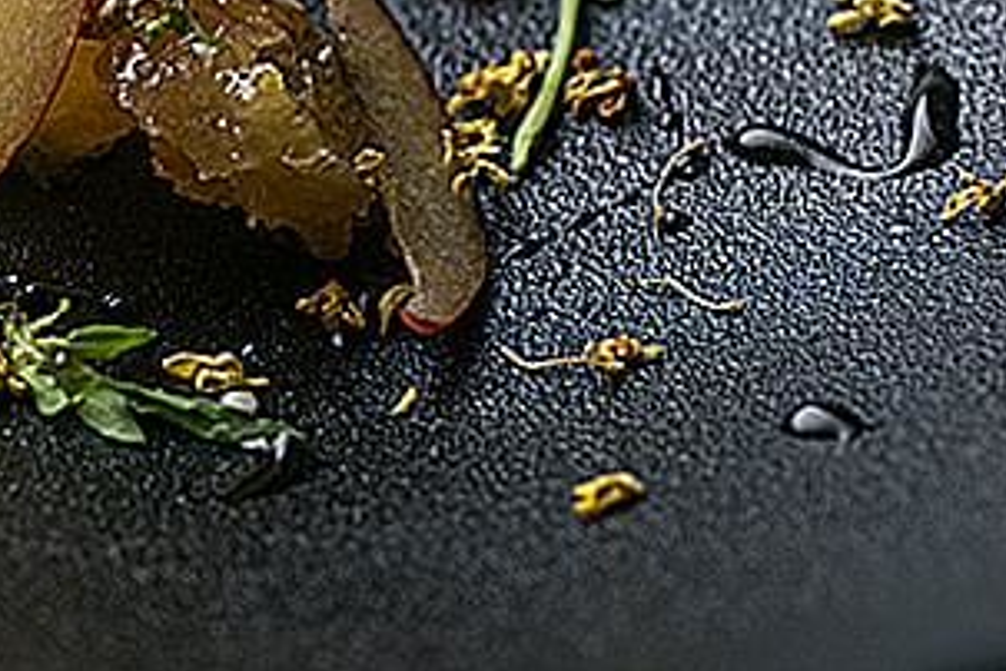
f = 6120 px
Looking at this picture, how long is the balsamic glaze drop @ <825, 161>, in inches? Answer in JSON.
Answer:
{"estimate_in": 0.8}
